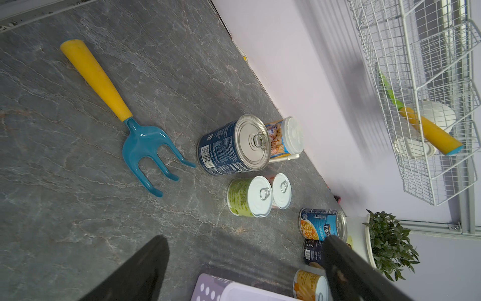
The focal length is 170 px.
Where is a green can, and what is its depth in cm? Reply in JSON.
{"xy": [249, 192], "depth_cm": 31.2}
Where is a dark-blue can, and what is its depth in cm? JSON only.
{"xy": [234, 148], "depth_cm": 24.3}
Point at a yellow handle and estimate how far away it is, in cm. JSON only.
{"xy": [74, 48], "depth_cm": 20.2}
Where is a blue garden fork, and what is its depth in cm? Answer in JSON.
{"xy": [146, 138], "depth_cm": 25.2}
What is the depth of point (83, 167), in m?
0.206
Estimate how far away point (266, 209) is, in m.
0.337
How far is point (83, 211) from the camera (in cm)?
19.9
